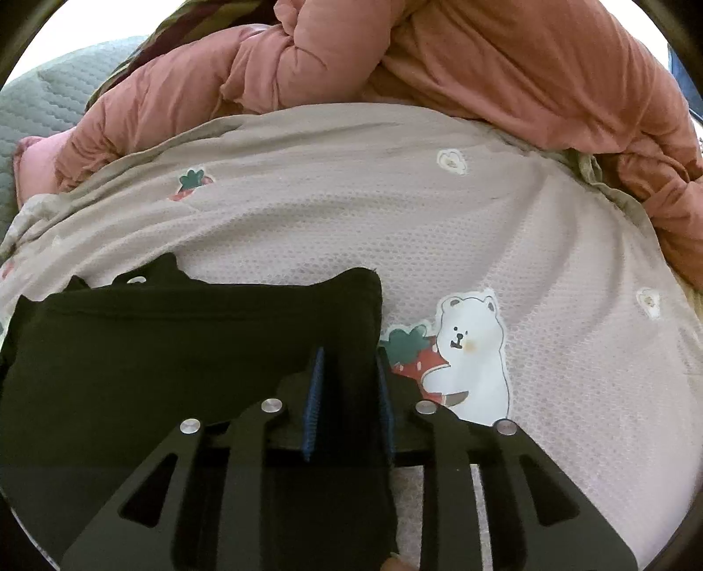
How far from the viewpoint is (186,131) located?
301 millimetres

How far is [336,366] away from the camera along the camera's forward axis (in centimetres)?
11.2

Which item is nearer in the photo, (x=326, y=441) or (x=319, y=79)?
(x=326, y=441)

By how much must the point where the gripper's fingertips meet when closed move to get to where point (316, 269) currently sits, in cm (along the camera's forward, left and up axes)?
(3.5, 2.1, 4.8)

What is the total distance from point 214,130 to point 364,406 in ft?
1.253

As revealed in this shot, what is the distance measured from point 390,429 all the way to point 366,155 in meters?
0.257

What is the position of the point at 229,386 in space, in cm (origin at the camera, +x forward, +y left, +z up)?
(11.0, 5.5, -4.5)

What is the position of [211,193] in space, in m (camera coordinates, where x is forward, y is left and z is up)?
(0.226, 0.134, 0.092)

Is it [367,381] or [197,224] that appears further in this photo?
[197,224]

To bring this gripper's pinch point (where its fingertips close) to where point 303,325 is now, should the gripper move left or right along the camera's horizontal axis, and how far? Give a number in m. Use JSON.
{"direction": "left", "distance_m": 0.023}

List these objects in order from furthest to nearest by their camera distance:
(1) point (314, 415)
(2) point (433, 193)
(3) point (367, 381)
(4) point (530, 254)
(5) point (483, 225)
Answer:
(2) point (433, 193) > (5) point (483, 225) > (4) point (530, 254) > (3) point (367, 381) > (1) point (314, 415)

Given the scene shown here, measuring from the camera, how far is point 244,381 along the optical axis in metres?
0.112

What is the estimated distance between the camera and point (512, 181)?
22.0 cm

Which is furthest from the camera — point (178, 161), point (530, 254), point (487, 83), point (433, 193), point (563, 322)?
point (178, 161)

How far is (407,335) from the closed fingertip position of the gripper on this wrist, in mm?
32

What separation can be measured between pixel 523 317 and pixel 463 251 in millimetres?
59

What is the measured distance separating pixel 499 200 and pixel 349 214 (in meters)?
0.134

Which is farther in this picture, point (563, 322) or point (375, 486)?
point (563, 322)

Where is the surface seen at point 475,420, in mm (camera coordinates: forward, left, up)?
(104, -58, -61)

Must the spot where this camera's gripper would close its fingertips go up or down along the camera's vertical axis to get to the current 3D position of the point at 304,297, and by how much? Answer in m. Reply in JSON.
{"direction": "up", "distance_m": 0.032}

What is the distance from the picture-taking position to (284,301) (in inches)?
5.49

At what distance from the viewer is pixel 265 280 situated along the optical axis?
16.0 cm

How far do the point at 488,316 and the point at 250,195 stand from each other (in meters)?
0.207

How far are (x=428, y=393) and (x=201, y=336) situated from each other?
11.7 cm

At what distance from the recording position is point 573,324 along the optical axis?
0.124 m

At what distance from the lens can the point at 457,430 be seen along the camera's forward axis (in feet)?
0.205

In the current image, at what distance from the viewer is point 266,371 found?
116 millimetres
